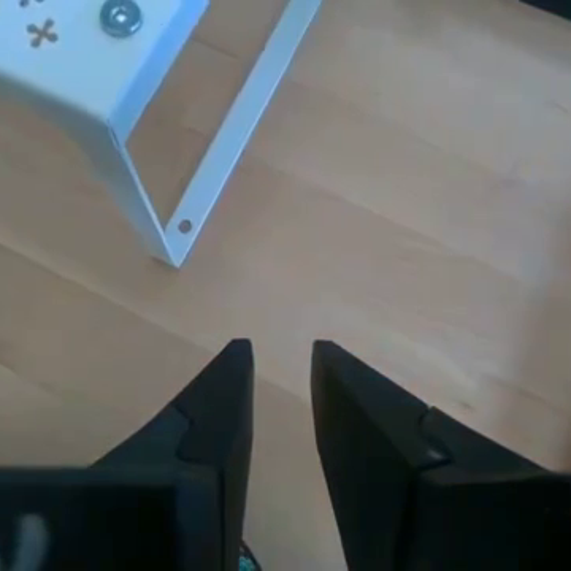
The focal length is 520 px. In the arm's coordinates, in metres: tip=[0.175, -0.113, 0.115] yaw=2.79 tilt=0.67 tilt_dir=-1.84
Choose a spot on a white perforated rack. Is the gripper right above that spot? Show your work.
White perforated rack: pixel (34, 45)
Where the gripper would land: (278, 413)
Error right in the image ≈ -0.055 m
Error up in the image ≈ 0.071 m
Image right, in the arm's axes = (cos(yaw), sin(yaw)) = (cos(2.79), sin(2.79)) = (-0.939, 0.344)
Image up, in the arm's axes = (-sin(yaw), cos(yaw)) = (-0.344, -0.939)
Move = error right · image right + error up · image up = -0.055 · (-0.939, 0.344) + 0.071 · (-0.344, -0.939) = (0.027, -0.086) m
New position = tip + move = (0.175, -0.113) + (0.027, -0.086) = (0.202, -0.199) m
Distance to move = √(0.027² + (-0.086)²) = 0.090 m
Lined up (within 0.02 m)? 0.090 ≥ 0.02, so no
